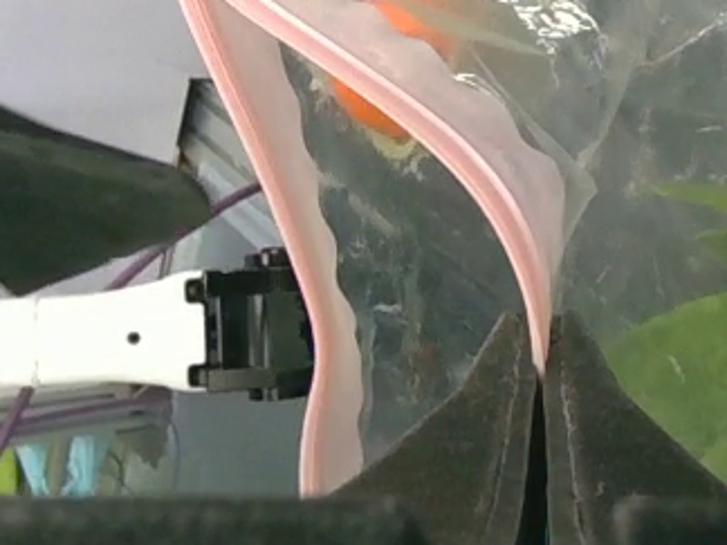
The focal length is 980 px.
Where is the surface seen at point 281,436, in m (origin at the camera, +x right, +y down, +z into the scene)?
(-0.059, 0.125, 0.785)

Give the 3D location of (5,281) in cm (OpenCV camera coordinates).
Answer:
(-9.5, 0.2, 28.8)

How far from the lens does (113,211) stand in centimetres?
25.7

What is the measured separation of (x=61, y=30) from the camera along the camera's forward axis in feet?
2.575

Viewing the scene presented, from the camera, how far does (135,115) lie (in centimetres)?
85.6

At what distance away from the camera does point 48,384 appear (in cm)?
55.0

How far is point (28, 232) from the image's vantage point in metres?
0.270

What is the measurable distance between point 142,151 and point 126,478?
0.326 meters

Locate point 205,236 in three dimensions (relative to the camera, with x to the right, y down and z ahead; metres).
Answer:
(-0.130, -0.032, 0.874)

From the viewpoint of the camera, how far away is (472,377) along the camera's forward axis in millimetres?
114

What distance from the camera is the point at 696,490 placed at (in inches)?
3.14

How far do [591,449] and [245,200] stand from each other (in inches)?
29.12

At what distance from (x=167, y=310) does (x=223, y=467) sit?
1.096 feet

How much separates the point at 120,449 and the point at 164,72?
379 mm

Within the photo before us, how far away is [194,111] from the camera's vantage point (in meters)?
0.878

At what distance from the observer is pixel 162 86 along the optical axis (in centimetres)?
85.2
